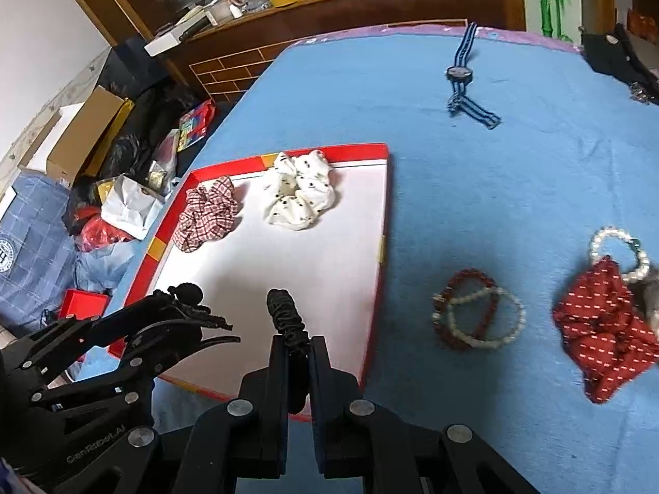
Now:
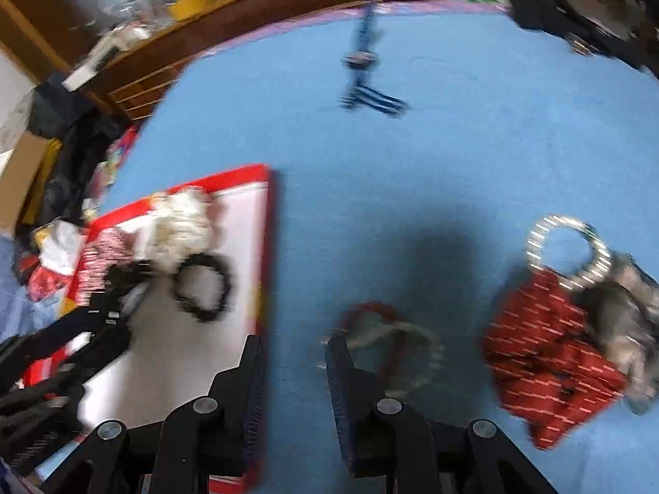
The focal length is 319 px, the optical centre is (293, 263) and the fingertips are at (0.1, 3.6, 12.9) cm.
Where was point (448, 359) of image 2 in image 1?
[531, 318]
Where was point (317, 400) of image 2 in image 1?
[424, 345]
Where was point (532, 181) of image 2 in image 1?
[595, 198]
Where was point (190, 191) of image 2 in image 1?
[314, 154]
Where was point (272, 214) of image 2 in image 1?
[390, 188]
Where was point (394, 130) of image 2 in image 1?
[487, 138]
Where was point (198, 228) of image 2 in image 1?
[324, 186]
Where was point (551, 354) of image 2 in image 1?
[609, 321]
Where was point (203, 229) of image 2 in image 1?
[326, 189]
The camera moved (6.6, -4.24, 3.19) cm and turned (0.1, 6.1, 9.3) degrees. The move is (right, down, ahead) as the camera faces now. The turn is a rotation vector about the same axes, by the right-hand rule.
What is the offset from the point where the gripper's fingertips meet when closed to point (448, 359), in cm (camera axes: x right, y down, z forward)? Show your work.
In image 1: (531, 318)
Lens distortion: too large to triangulate
Estimated depth: about 17.7 cm
Right of the camera: about 9.7 cm
Down from the camera: about 6.0 cm
Offset = (right, down, depth) - fingertips = (9.7, 6.0, 17.7) - (0.1, 3.6, 12.9) = (9.6, 2.4, 4.8) cm
If I closed now, would that point be between the fingertips? no
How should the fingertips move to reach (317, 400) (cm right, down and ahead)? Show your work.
In image 1: (424, 345)
Lens distortion: too large to triangulate
Estimated depth: about 19.6 cm
Right of the camera: about 1.6 cm
Down from the camera: about 9.0 cm
Offset = (right, down, depth) - fingertips = (1.6, 9.0, 19.6) - (0.1, 3.6, 12.9) = (1.5, 5.4, 6.7) cm
If I closed now, would that point be between the fingertips? no
